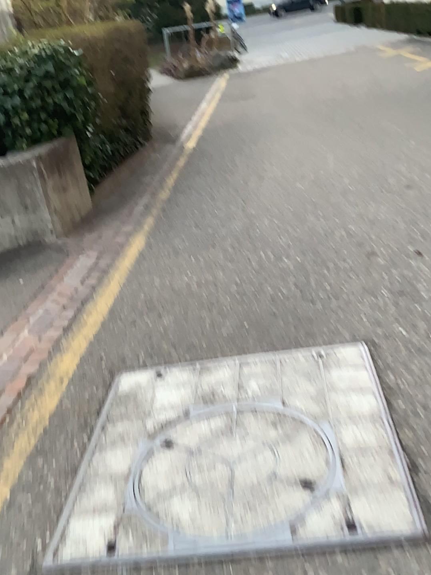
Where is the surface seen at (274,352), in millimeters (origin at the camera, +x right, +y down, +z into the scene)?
(257, 282, 2782)

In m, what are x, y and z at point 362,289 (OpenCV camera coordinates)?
(0.74, 0.01, 3.25)

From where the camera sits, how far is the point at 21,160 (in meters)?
4.78

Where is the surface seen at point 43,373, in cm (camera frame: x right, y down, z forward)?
(-80, 40, 299)

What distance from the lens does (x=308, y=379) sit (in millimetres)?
2523

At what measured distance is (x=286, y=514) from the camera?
1865 millimetres

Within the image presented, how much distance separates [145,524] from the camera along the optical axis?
6.33 feet

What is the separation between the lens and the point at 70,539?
76.3 inches

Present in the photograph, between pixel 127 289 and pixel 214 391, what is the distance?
1.47 metres

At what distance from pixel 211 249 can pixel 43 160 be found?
1636 mm

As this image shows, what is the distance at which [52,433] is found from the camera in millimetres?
2491

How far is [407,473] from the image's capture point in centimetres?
195

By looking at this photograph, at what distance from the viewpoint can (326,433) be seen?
2185 millimetres

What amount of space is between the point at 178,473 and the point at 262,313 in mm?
1230

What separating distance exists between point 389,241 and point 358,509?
224cm

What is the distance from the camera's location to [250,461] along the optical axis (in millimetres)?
2119
